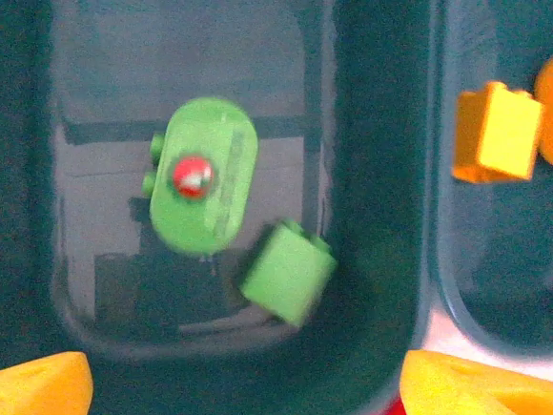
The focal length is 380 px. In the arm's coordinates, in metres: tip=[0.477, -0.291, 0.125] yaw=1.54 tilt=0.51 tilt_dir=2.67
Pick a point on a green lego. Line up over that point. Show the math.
Green lego: at (289, 274)
Going straight down, the gripper lands at: (198, 302)
Gap right in the picture ≈ 0.042 m
Gap up in the picture ≈ 0.014 m
Picture right, in the arm's axes = (cos(yaw), sin(yaw)) = (cos(1.54), sin(1.54)) = (0.031, 1.000)
Picture up, in the arm's axes = (-sin(yaw), cos(yaw)) = (-1.000, 0.031)
Move = gap right × picture right + gap up × picture up = 0.042 × (0.031, 1.000) + 0.014 × (-1.000, 0.031) = (-0.013, 0.042) m
Target = tip + move = (0.477, -0.291) + (-0.013, 0.042) = (0.464, -0.249) m
Distance to move = √((-0.013)² + 0.042²) = 0.044 m
Lined up before moving (within 0.02 m)? 0.044 ≥ 0.02, so no
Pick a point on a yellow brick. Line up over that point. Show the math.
Yellow brick: at (499, 118)
Going straight down, the gripper lands at: (198, 302)
Gap right in the picture ≈ 0.140 m
Gap up in the picture ≈ 0.088 m
Picture right, in the arm's axes = (cos(yaw), sin(yaw)) = (cos(1.54), sin(1.54)) = (0.031, 1.000)
Picture up, in the arm's axes = (-sin(yaw), cos(yaw)) = (-1.000, 0.031)
Move = gap right × picture right + gap up × picture up = 0.140 × (0.031, 1.000) + 0.088 × (-1.000, 0.031) = (-0.084, 0.143) m
Target = tip + move = (0.477, -0.291) + (-0.084, 0.143) = (0.393, -0.148) m
Distance to move = √((-0.084)² + 0.143²) = 0.166 m
Lined up before moving (within 0.02 m)? 0.166 ≥ 0.02, so no
